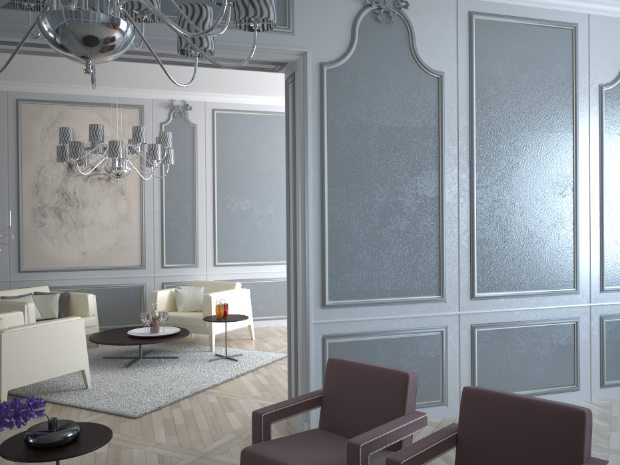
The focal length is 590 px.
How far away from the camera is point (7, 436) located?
11.6 feet

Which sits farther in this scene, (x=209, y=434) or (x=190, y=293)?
(x=190, y=293)

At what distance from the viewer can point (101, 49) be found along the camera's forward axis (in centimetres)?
146

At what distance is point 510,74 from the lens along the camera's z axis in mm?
3831

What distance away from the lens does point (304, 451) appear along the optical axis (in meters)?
2.30

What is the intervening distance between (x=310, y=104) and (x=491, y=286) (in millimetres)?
1644

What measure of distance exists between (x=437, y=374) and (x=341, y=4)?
234 centimetres

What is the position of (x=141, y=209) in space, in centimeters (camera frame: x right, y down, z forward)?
(-189, -26, 667)

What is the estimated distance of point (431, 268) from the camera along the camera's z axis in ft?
12.1

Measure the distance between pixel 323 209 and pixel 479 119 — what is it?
1.21 metres

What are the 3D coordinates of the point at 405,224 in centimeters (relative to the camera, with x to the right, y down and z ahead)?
(59, -5, 362)

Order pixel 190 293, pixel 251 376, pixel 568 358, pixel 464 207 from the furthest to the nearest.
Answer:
pixel 190 293 > pixel 251 376 > pixel 568 358 > pixel 464 207

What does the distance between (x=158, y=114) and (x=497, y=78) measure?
13.6ft

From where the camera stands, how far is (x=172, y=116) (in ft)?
22.2

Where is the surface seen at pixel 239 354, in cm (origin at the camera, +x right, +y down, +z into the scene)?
(-66, 114, 552)

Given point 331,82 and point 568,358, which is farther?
point 568,358

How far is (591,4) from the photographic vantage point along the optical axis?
3.99 metres

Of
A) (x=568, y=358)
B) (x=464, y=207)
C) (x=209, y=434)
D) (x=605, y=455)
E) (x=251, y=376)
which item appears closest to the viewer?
(x=605, y=455)

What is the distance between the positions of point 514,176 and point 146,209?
14.0 ft

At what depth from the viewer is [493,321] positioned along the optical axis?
12.5ft

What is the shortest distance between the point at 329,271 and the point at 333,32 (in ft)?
4.61

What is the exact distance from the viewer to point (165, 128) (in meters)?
6.74

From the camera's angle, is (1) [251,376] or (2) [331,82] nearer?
(2) [331,82]
